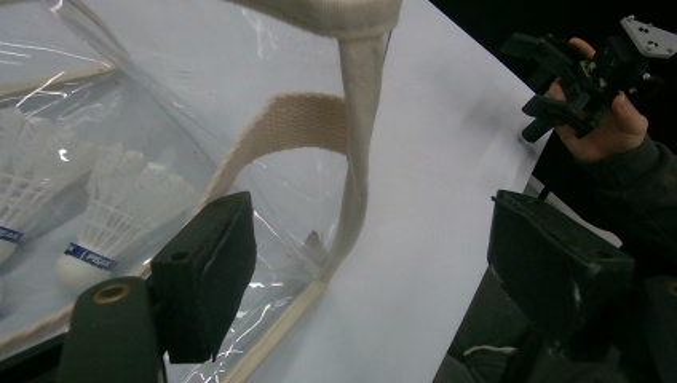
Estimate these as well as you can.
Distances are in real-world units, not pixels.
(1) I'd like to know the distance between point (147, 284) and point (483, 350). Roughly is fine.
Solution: 500 millimeters
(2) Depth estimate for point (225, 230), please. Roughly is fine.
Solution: 77 millimeters
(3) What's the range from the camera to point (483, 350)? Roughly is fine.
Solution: 463 millimeters
